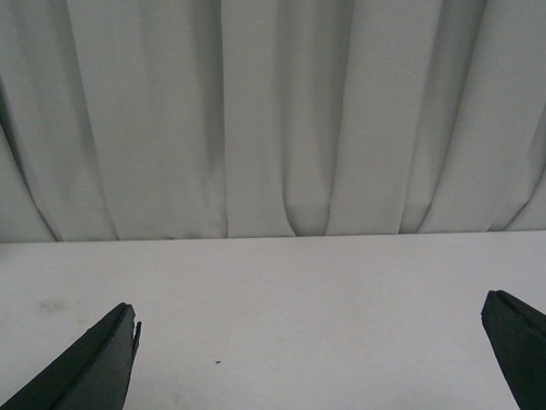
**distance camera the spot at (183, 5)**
404 millimeters

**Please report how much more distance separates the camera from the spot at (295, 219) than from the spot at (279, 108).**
101 millimeters

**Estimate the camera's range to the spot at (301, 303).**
480 millimeters

